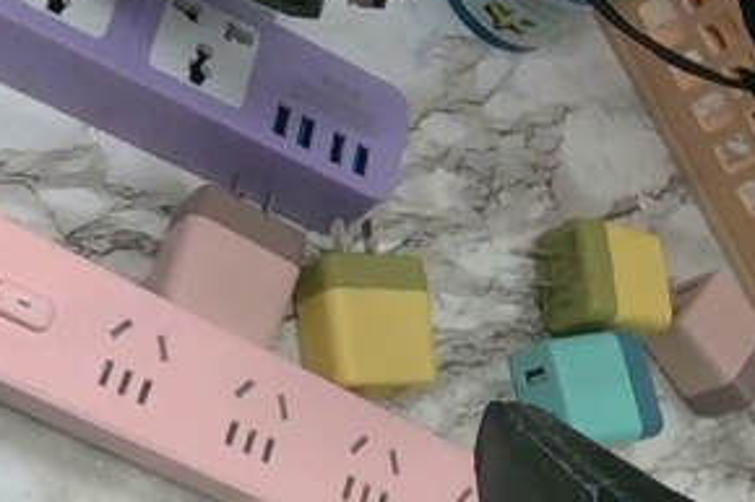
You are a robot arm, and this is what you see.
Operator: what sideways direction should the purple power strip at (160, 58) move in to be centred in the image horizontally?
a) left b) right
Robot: b
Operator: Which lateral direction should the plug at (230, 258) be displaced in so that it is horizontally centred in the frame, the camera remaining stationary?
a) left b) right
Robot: b
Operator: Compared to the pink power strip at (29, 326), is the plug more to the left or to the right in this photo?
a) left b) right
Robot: b
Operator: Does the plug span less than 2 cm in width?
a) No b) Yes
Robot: a
